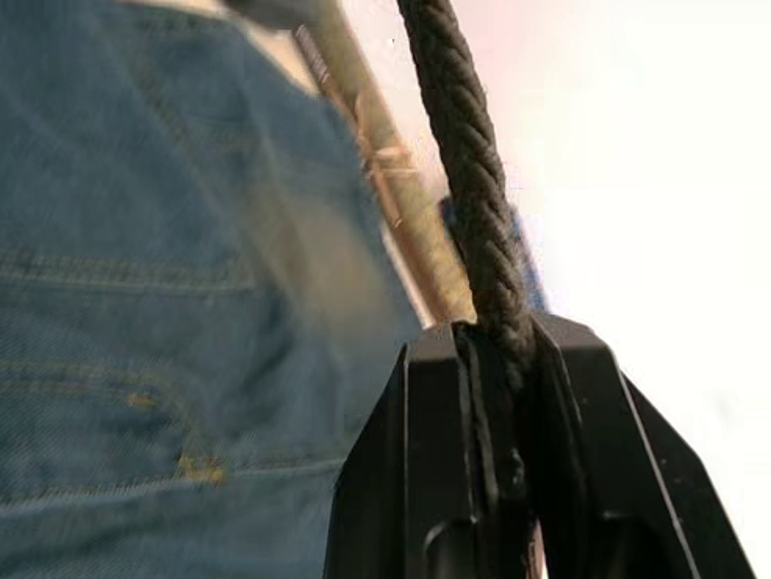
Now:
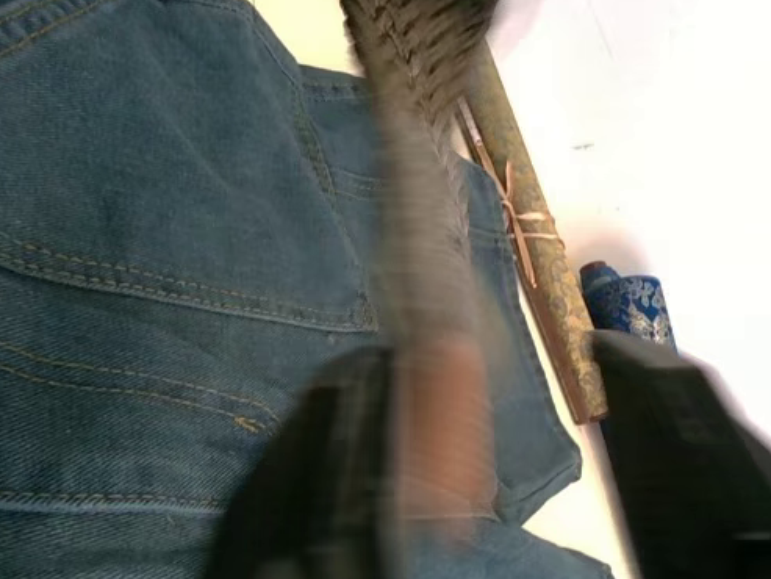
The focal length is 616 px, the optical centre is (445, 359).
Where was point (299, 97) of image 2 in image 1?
[131, 37]
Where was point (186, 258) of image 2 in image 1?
[40, 231]
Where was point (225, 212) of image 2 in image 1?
[73, 174]
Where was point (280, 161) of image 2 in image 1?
[123, 113]
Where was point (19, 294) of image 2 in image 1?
out of view
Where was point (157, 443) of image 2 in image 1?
[50, 434]
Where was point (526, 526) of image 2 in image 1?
hidden
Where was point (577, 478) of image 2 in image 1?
hidden
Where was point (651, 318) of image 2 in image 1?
hidden
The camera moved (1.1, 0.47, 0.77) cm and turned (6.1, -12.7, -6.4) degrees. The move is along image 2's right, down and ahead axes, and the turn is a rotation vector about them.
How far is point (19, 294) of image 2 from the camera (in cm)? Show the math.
In image 1: out of view, so can't triangulate
Depth: about 15.9 cm
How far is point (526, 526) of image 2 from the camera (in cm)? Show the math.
In image 1: hidden, so can't triangulate
Depth: about 36.4 cm
